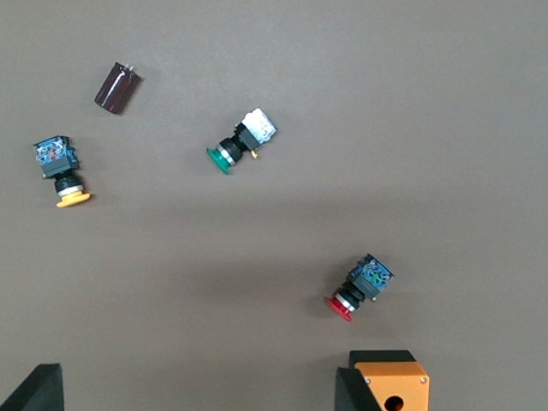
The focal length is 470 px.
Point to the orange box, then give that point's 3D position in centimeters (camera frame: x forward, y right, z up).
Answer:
(393,389), at (53.5, 13.4, -20.8)

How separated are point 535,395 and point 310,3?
560mm

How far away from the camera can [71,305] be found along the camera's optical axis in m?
0.563

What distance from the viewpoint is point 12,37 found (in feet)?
1.664

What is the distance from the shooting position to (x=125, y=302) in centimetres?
56.6

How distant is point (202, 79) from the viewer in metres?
0.528

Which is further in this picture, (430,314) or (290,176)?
(430,314)

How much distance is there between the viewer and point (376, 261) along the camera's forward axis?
0.554m

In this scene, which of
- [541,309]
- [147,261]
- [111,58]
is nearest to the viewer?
[111,58]

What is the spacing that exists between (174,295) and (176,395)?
13.8cm

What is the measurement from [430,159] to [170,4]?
0.347 m

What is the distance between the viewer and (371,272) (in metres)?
0.548

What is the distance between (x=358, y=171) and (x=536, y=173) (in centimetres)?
20.9

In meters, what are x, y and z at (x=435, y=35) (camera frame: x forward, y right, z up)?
(0.537, 0.180, 0.191)

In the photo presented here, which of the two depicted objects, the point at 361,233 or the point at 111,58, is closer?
the point at 111,58

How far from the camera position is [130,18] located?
51.2cm

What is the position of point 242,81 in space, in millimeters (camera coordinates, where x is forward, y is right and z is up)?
(531, -37, 142)

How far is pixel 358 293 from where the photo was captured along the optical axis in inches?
21.93
